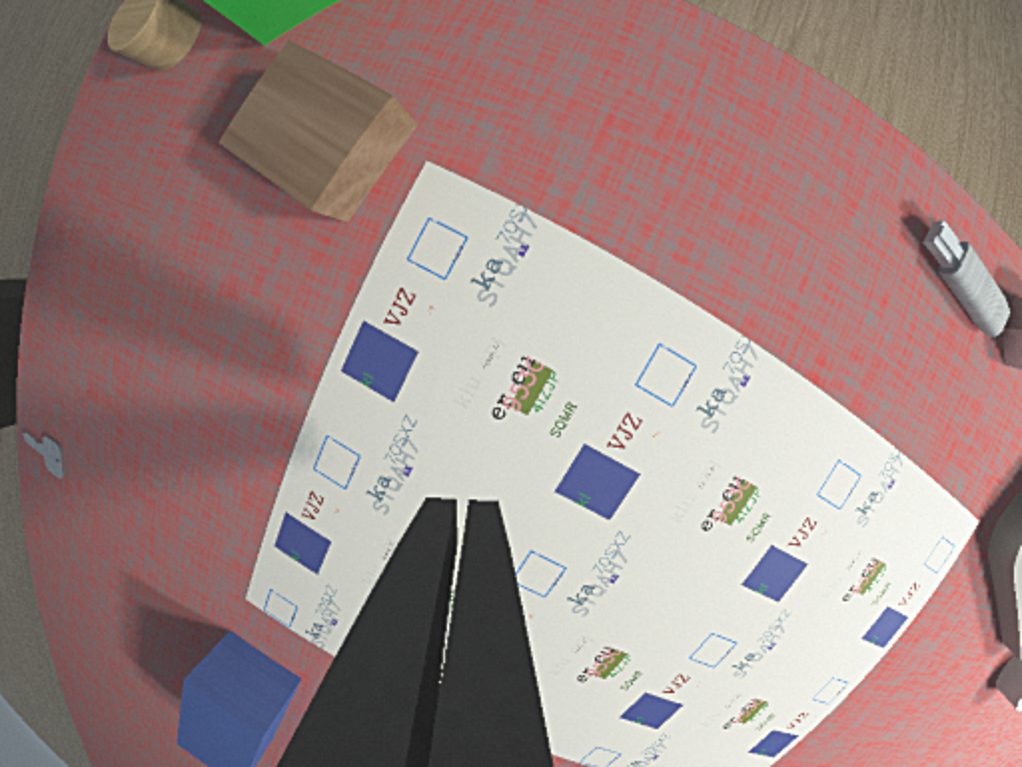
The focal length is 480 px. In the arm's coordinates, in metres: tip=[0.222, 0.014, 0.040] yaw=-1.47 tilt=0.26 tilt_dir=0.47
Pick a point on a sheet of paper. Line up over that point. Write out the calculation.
Sheet of paper: at (613, 486)
Going straight down, the gripper lands at: (491, 456)
Error right in the image ~ 0.043 m
Error up in the image ~ -0.008 m
Image right, in the arm's axes = (cos(yaw), sin(yaw)) = (cos(-1.47), sin(-1.47)) = (0.101, -0.995)
Image up, in the arm's axes = (-sin(yaw), cos(yaw)) = (0.995, 0.101)
Move = error right * image right + error up * image up = 0.043 * (0.101, -0.995) + (-0.008) * (0.995, 0.101) = (-0.004, -0.044) m
New position = tip + move = (0.222, 0.014) + (-0.004, -0.044) = (0.218, -0.030) m
Distance to move = sqrt((-0.004)**2 + (-0.044)**2) = 0.044 m
Already lined up (within 0.02 m)? 0.044 >= 0.02, so no
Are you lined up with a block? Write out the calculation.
Block: at (318, 130)
Going straight down, the gripper lands at: (491, 456)
Error right in the image ~ -0.054 m
Error up in the image ~ 0.106 m
Image right, in the arm's axes = (cos(yaw), sin(yaw)) = (cos(-1.47), sin(-1.47)) = (0.101, -0.995)
Image up, in the arm's axes = (-sin(yaw), cos(yaw)) = (0.995, 0.101)
Move = error right * image right + error up * image up = -0.054 * (0.101, -0.995) + 0.106 * (0.995, 0.101) = (0.100, 0.064) m
New position = tip + move = (0.222, 0.014) + (0.100, 0.064) = (0.322, 0.078) m
Distance to move = sqrt(0.100**2 + 0.064**2) = 0.119 m
Lined up (within 0.02 m)? 0.119 >= 0.02, so no
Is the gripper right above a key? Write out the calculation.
Key: at (48, 452)
Going straight down, the gripper lands at: (491, 456)
Error right in the image ~ -0.274 m
Error up in the image ~ -0.032 m
Image right, in the arm's axes = (cos(yaw), sin(yaw)) = (cos(-1.47), sin(-1.47)) = (0.101, -0.995)
Image up, in the arm's axes = (-sin(yaw), cos(yaw)) = (0.995, 0.101)
Move = error right * image right + error up * image up = -0.274 * (0.101, -0.995) + (-0.032) * (0.995, 0.101) = (-0.060, 0.269) m
New position = tip + move = (0.222, 0.014) + (-0.060, 0.269) = (0.162, 0.283) m
Distance to move = sqrt((-0.060)**2 + 0.269**2) = 0.276 m
Lined up (within 0.02 m)? 0.276 >= 0.02, so no
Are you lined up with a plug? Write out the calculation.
Plug: at (969, 278)
Going straight down, the gripper lands at: (491, 456)
Error right in the image ~ 0.184 m
Error up in the image ~ 0.080 m
Image right, in the arm's axes = (cos(yaw), sin(yaw)) = (cos(-1.47), sin(-1.47)) = (0.101, -0.995)
Image up, in the arm's axes = (-sin(yaw), cos(yaw)) = (0.995, 0.101)
Move = error right * image right + error up * image up = 0.184 * (0.101, -0.995) + 0.080 * (0.995, 0.101) = (0.098, -0.175) m
New position = tip + move = (0.222, 0.014) + (0.098, -0.175) = (0.320, -0.161) m
Distance to move = sqrt(0.098**2 + (-0.175)**2) = 0.201 m
Lined up (within 0.02 m)? 0.201 >= 0.02, so no
